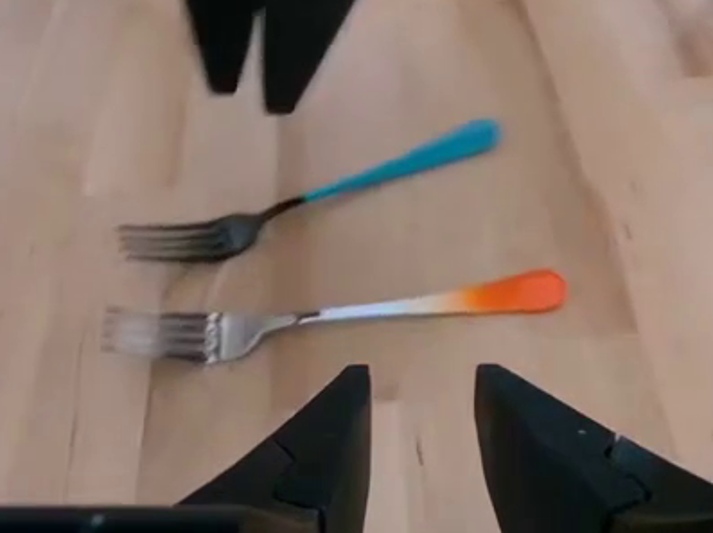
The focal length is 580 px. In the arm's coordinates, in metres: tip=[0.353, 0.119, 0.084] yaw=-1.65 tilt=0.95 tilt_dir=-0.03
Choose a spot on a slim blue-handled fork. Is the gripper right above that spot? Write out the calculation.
Slim blue-handled fork: pixel (214, 239)
Spot straight below the gripper: (426, 504)
Offset right in the image ≈ -0.085 m
Offset up in the image ≈ 0.106 m
Image right, in the arm's axes = (cos(yaw), sin(yaw)) = (cos(-1.65), sin(-1.65)) = (-0.079, -0.997)
Image up, in the arm's axes = (-sin(yaw), cos(yaw)) = (0.997, -0.079)
Move = offset right · image right + offset up · image up = -0.085 · (-0.079, -0.997) + 0.106 · (0.997, -0.079) = (0.112, 0.076) m
Target = tip + move = (0.353, 0.119) + (0.112, 0.076) = (0.465, 0.195) m
Distance to move = √(0.112² + 0.076²) = 0.135 m
Lined up (within 0.02 m)? 0.135 ≥ 0.02, so no
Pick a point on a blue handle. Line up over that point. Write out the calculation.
Blue handle: pixel (475, 139)
Spot straight below the gripper: (426, 504)
Offset right in the image ≈ 0.029 m
Offset up in the image ≈ 0.161 m
Image right, in the arm's axes = (cos(yaw), sin(yaw)) = (cos(-1.65), sin(-1.65)) = (-0.079, -0.997)
Image up, in the arm's axes = (-sin(yaw), cos(yaw)) = (0.997, -0.079)
Move = offset right · image right + offset up · image up = 0.029 · (-0.079, -0.997) + 0.161 · (0.997, -0.079) = (0.158, -0.042) m
Target = tip + move = (0.353, 0.119) + (0.158, -0.042) = (0.511, 0.077) m
Distance to move = √(0.158² + (-0.042)²) = 0.163 m
Already lined up (within 0.02 m)? 0.163 ≥ 0.02, so no
